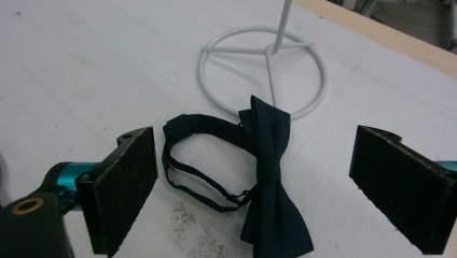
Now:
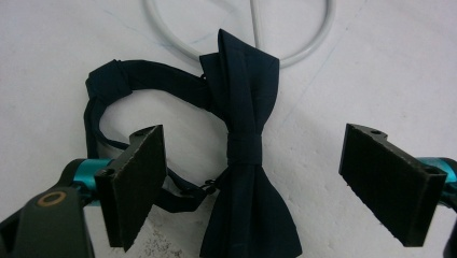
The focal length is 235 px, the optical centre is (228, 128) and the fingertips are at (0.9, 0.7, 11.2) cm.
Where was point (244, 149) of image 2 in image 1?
[269, 170]
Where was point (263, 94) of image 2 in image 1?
[280, 135]
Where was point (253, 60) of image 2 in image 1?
[273, 114]
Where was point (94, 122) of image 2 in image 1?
[167, 153]
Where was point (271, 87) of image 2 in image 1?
[285, 131]
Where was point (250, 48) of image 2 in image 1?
[270, 107]
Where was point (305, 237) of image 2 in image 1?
[316, 239]
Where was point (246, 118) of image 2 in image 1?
[269, 150]
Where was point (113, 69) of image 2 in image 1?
[182, 119]
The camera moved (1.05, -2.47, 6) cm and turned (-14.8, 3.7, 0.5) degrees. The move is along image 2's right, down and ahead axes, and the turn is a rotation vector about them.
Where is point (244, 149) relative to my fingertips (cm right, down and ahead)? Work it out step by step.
Same point in image 1: (269, 170)
Lens distortion: small
With the camera's turn undone = (269, 170) rotated by (14.8, -3.7, -0.5) degrees = (253, 108)
Shift in y = 108 − 149 = -41 px
Pixels from centre = 108 − 128 = -20 px
Depth = (focal length × move down − pixels from centre × move ahead) / shift = (235 × (-2.47) − (-20) × 6) / (-41) = (-580.45 − (-120)) / (-41) = -460.45 / (-41) = 11.2 cm
Right of the camera = (x − centre x) × depth / focal length = (244 − 228) × 11.2 / 235 = 0.8 cm
Down from the camera = (y − centre y) × depth / focal length = (149 − 128) × 11.2 / 235 = 1.0 cm
Offset = (right, down, depth) − fingertips = (0.8, 1.0, 11.2) − (0.9, 0.7, 11.2) = (-0.1, 0.3, 0.0) cm
Between the fingers? yes
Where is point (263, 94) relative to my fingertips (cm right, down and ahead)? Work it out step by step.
Same point in image 1: (280, 135)
Lens distortion: small
With the camera's turn undone = (280, 135) rotated by (14.8, -3.7, -0.5) degrees = (265, 73)
Shift in y = 73 − 94 = -21 px
Pixels from centre = 73 − 128 = -55 px
Depth = (focal length × move down − pixels from centre × move ahead) / shift = (235 × (-2.47) − (-55) × 6) / (-21) = (-580.45 − (-330)) / (-21) = -250.45 / (-21) = 11.9 cm
Right of the camera = (x − centre x) × depth / focal length = (263 − 228) × 11.9 / 235 = 1.8 cm
Down from the camera = (y − centre y) × depth / focal length = (94 − 128) × 11.9 / 235 = -1.7 cm
Offset = (right, down, depth) − fingertips = (1.8, -1.7, 11.9) − (0.9, 0.7, 11.2) = (0.9, -2.4, 0.7) cm
Between the fingers? no
